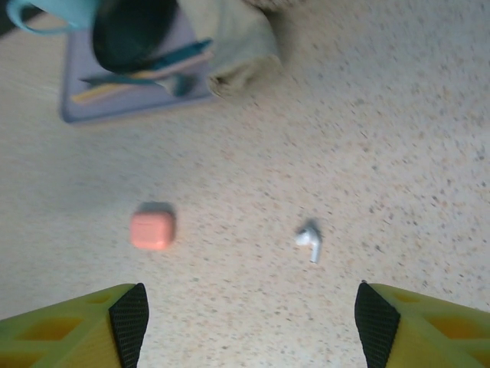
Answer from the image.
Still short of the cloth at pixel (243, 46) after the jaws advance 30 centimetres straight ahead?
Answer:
No.
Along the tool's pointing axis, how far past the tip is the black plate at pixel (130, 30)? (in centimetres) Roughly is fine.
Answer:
39 centimetres.
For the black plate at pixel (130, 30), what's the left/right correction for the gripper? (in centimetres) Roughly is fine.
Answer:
Left 16 centimetres.
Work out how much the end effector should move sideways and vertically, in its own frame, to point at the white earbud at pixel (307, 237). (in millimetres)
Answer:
Right 51 millimetres, down 83 millimetres.
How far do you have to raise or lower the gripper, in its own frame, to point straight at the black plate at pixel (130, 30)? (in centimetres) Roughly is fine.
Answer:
Up 8 centimetres.
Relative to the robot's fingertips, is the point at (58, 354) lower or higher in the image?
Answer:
Lower.
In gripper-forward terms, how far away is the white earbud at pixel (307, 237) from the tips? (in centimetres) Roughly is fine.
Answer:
15 centimetres.
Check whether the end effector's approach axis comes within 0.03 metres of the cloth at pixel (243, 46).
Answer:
No.
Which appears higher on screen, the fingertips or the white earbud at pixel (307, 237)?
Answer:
The white earbud at pixel (307, 237).
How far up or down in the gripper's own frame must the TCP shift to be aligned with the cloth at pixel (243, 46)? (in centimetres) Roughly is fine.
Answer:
Up 7 centimetres.
